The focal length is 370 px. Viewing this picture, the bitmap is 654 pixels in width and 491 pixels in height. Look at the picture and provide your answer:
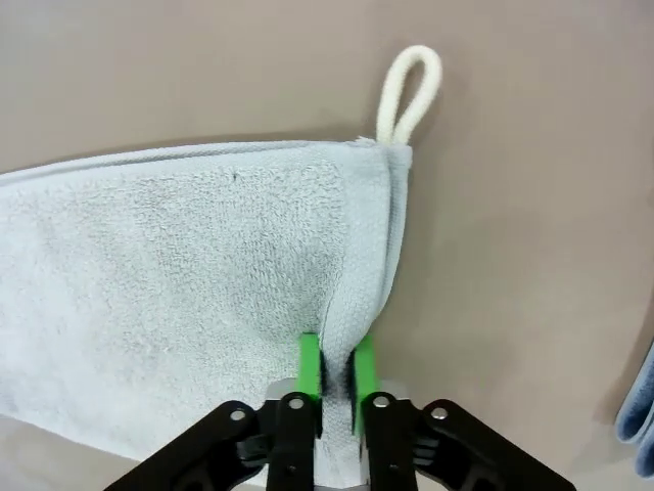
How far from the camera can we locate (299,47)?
0.390ft

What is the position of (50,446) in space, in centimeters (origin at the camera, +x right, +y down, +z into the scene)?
(-24.9, 17.5, 22.9)

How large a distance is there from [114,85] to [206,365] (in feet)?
0.425

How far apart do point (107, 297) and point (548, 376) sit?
220 mm

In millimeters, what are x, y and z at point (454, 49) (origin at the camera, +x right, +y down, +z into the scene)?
(45, -72, 114)

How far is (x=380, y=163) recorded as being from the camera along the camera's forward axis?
0.123 m

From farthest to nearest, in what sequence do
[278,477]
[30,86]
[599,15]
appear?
1. [30,86]
2. [599,15]
3. [278,477]

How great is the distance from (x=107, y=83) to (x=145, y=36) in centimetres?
2.6

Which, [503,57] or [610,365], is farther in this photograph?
[610,365]

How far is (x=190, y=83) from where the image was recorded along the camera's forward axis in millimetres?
126

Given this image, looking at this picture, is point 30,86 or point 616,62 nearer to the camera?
point 616,62

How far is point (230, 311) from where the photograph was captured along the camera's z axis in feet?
0.475

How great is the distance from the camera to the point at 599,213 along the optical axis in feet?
0.419

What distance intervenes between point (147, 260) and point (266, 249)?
0.183ft

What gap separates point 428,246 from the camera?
13.9 centimetres

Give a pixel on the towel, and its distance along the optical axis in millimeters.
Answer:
(175,277), 145 millimeters

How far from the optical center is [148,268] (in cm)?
14.7

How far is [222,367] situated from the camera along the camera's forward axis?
15.5cm
